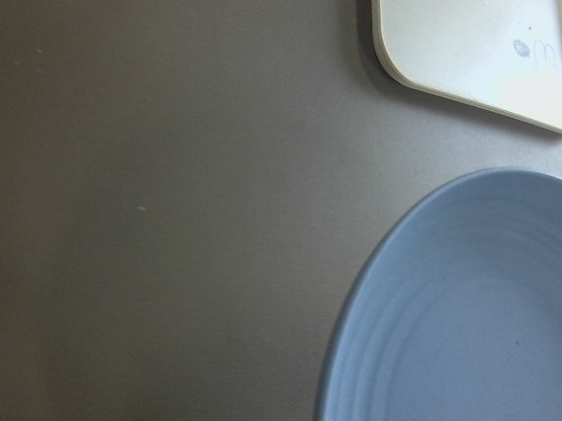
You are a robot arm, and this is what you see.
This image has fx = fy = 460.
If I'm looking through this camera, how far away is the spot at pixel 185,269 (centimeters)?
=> It's about 22.4 cm away.
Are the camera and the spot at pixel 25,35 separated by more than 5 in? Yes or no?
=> Yes
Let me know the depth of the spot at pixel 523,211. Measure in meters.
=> 0.199 m.
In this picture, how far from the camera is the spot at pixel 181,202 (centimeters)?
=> It's roughly 22.7 cm from the lens.
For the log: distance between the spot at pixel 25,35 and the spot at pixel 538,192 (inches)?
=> Around 9.1 in.
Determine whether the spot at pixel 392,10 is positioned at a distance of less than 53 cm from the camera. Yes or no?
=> Yes
